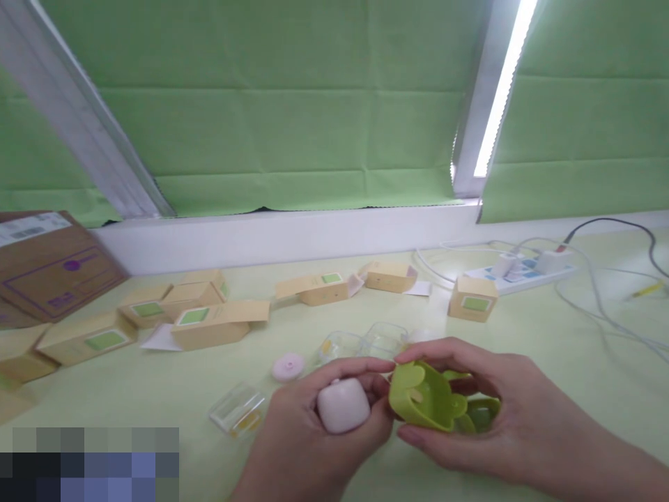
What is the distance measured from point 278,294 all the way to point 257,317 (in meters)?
0.07

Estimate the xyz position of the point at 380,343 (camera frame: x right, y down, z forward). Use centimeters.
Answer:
(6.3, 16.7, 30.3)

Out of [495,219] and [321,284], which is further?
[495,219]

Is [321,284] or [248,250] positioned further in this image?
[248,250]

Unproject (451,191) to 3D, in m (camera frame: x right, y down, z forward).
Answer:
(0.305, -0.206, 0.566)

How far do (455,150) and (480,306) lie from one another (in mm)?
505

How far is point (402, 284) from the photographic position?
0.38 m

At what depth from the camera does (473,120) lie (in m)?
0.48

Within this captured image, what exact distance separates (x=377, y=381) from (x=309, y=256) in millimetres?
405

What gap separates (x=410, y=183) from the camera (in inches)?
22.09

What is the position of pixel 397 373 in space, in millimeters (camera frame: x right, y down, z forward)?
(46, 117, 157)

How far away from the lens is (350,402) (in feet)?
0.49

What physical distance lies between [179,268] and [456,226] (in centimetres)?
67.0

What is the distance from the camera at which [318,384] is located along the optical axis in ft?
0.53

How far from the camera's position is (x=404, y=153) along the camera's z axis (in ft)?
1.80

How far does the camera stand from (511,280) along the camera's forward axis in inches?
14.50

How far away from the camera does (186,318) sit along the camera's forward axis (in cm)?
33.0

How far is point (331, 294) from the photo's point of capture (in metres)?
0.39

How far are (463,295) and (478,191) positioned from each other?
0.45 meters

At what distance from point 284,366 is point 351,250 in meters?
0.35
